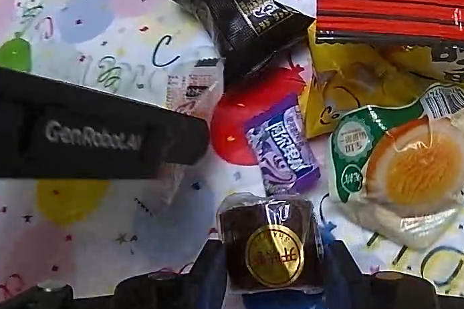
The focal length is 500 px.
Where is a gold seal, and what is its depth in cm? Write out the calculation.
Position in the image: (273, 247)
Opposite edges: (274, 224), (274, 287)
Apparent span = 287 - 224 = 63 px
Actual span ≈ 1.8 cm
Depth = focal length × actual span / apparent span = 500 × 1.8 / 63 = 14.3 cm
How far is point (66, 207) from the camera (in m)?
0.222
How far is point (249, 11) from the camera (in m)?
0.214
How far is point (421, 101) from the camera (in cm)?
17.5
